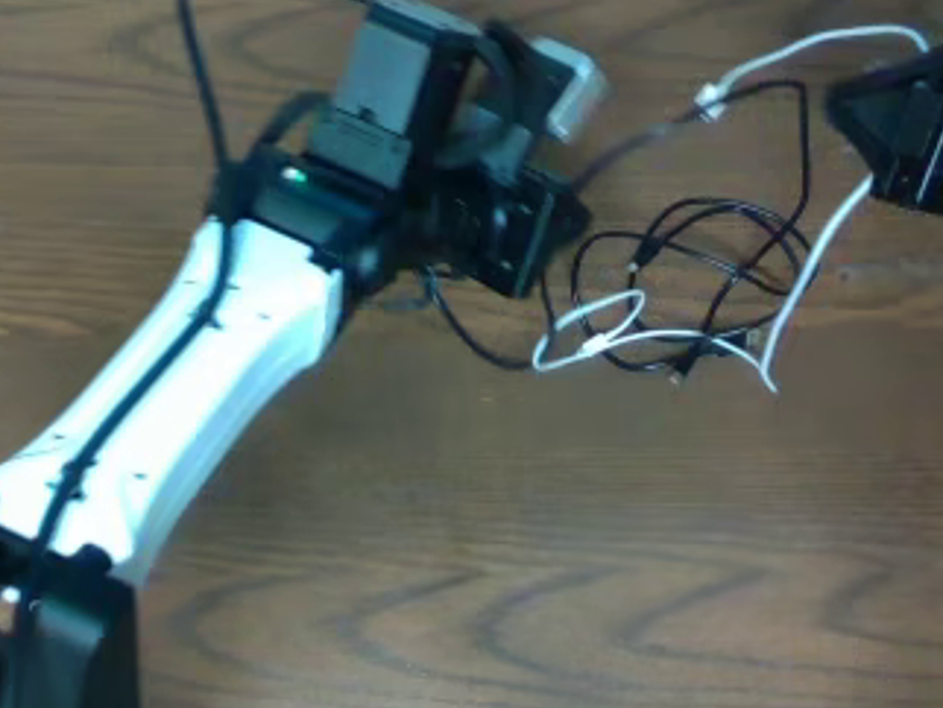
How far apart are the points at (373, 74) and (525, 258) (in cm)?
14.4
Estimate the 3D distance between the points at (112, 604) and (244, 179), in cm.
21.7
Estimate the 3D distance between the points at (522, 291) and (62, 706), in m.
0.354
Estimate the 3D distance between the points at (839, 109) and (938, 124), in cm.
9.7
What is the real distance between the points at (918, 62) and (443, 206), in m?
0.227
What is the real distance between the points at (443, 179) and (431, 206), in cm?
1.8
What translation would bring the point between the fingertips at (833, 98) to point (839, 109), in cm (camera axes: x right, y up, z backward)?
0.0, -0.8, 0.9
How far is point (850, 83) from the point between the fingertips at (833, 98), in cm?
1.5
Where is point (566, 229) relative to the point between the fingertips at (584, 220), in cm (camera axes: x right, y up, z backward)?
-1.2, -0.7, 1.4
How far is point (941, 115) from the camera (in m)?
0.521
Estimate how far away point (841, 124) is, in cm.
61.1
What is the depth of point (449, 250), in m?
0.691
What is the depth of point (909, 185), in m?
0.531
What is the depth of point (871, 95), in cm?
60.3
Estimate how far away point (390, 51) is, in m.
0.601
